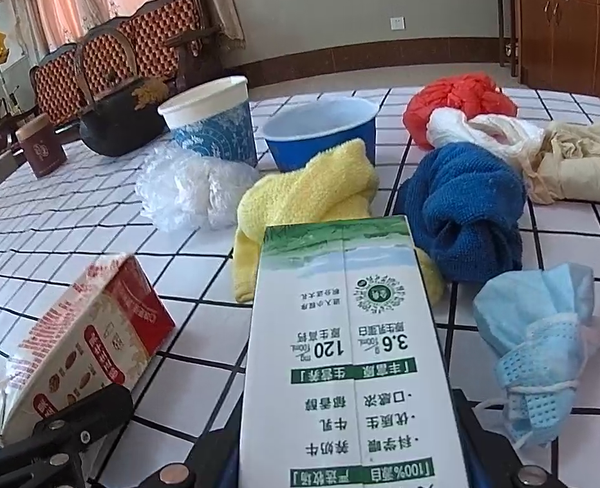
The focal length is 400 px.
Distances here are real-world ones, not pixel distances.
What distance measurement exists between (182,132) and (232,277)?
135mm

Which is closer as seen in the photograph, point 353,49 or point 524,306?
point 524,306

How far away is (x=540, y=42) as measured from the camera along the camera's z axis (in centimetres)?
147.9

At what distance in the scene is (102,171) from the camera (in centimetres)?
49.9

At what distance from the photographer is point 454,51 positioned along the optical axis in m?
2.27

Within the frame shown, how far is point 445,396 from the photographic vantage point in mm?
87

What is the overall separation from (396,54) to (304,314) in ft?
8.73

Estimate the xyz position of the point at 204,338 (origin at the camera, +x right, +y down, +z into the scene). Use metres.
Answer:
(-0.050, 0.048, 0.197)

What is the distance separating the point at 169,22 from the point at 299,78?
38.48 inches

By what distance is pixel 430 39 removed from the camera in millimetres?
2260

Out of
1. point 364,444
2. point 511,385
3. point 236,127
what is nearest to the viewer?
point 364,444

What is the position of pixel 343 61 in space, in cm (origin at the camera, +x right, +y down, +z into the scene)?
(25.6, -123.1, 244.6)

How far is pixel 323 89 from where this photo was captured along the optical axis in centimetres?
220.9

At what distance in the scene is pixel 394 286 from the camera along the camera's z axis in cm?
11.6

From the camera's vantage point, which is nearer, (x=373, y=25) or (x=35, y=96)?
(x=373, y=25)

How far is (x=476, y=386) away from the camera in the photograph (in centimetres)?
13.7

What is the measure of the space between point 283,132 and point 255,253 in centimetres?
11.1

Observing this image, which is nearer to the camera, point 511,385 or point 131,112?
point 511,385

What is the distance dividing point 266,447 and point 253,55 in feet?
9.15

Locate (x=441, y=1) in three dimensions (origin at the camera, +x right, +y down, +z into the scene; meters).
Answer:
(0.838, -1.599, 2.085)

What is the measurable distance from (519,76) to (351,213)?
7.266ft

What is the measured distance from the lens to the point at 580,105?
34.8 centimetres

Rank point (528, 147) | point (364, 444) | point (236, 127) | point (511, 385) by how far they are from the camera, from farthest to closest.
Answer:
point (236, 127)
point (528, 147)
point (511, 385)
point (364, 444)
